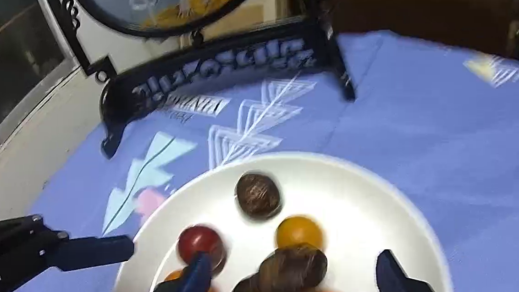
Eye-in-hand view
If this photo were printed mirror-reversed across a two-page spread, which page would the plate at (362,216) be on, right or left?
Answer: left
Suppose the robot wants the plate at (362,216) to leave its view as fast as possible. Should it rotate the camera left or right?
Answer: left
